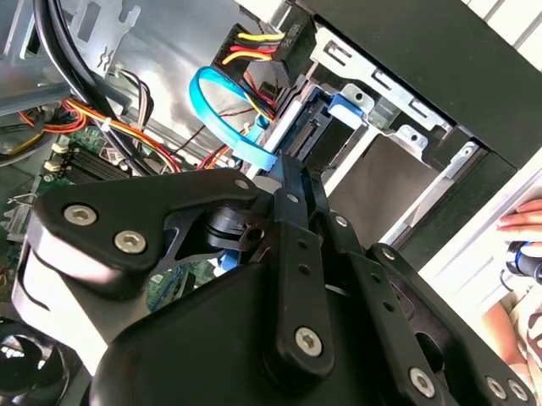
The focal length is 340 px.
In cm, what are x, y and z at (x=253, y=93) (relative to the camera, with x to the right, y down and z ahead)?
(-1.0, -6.5, 20.1)

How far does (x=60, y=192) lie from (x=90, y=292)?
0.023 m

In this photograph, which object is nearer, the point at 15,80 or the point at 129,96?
the point at 15,80

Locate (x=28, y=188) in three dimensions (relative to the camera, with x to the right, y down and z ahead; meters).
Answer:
(-0.231, -0.012, 0.317)

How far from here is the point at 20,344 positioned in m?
0.317

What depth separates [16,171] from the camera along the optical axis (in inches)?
12.73

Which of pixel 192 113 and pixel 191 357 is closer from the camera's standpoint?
pixel 191 357

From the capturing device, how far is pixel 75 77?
0.661ft

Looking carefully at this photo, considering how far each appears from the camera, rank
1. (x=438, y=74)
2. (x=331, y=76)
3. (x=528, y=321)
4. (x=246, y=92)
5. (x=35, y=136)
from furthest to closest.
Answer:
1. (x=528, y=321)
2. (x=35, y=136)
3. (x=246, y=92)
4. (x=331, y=76)
5. (x=438, y=74)

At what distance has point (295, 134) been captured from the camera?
17.5 cm

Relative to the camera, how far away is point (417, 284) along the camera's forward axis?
0.346 ft

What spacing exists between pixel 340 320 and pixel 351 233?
44 mm

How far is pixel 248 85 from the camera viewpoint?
19.6 cm

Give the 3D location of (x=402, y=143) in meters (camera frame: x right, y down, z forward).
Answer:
(0.071, -0.031, 0.179)

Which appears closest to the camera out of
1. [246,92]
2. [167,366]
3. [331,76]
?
[167,366]

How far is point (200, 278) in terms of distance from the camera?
373mm

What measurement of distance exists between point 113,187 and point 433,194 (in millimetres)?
150

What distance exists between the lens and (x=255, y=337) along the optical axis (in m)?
0.068

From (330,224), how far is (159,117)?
0.250m

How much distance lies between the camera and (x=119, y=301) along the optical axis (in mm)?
69

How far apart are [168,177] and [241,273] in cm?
3.6

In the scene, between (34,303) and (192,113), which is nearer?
(34,303)
